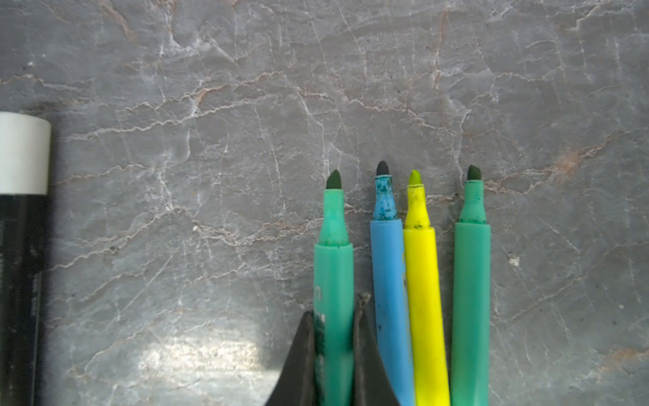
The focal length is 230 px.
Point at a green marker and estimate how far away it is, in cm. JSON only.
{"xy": [334, 250], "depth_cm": 7.9}
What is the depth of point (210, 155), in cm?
11.1
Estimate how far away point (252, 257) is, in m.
0.110
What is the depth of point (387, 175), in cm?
10.6
